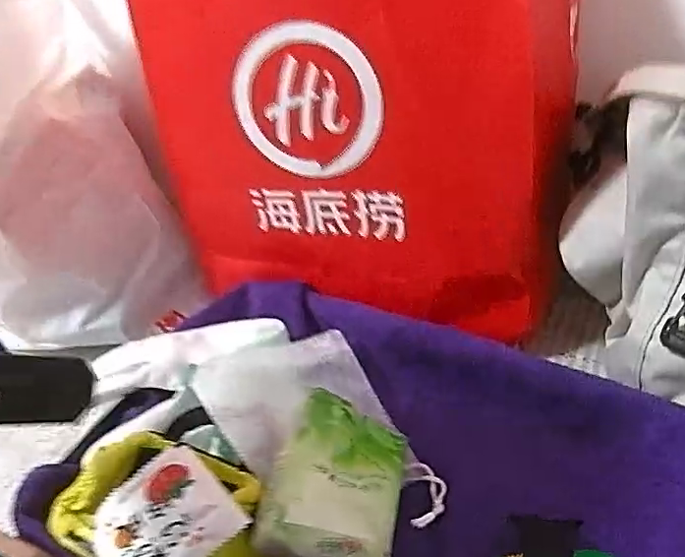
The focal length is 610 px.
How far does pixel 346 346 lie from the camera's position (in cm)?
33.1

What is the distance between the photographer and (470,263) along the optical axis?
0.32 meters

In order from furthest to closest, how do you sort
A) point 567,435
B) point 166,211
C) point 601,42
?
point 166,211 > point 601,42 > point 567,435

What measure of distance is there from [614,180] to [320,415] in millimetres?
186

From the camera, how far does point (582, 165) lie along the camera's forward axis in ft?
1.06

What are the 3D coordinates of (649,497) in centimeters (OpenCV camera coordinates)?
(14.0, 9.8, 23.9)

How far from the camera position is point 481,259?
0.31 metres

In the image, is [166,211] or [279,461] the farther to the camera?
[166,211]

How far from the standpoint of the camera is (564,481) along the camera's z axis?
0.857 feet

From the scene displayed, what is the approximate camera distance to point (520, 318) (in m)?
0.32

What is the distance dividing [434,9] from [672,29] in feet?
0.54

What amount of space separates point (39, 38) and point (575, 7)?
316 millimetres

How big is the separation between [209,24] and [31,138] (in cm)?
13.5

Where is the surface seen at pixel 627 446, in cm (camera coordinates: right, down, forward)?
(13.6, 7.7, 25.8)

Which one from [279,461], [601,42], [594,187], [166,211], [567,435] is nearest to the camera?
[279,461]

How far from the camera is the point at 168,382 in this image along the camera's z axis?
319 mm

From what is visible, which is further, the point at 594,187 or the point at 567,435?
the point at 594,187

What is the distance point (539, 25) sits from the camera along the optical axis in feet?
0.81

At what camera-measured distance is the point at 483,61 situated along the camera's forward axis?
0.26 m

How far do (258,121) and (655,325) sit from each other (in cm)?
22.8

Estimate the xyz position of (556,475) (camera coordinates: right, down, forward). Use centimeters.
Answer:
(10.2, 9.3, 26.5)

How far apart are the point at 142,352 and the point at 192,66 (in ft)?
0.53

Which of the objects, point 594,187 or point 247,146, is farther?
point 247,146
